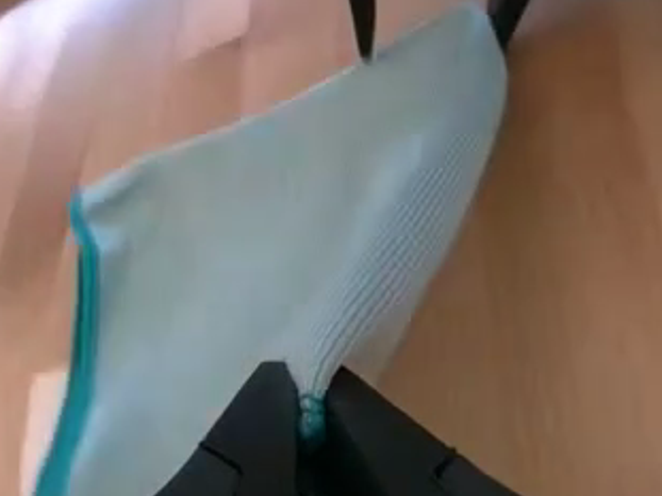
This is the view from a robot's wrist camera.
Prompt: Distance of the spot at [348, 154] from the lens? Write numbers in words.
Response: twenty-five centimetres

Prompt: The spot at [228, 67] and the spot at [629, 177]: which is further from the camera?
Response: the spot at [228, 67]

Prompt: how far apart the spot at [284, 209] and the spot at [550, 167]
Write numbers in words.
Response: nine centimetres

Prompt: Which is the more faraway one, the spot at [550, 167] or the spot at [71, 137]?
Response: the spot at [71, 137]

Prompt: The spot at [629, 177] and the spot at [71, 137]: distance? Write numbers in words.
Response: twenty-seven centimetres

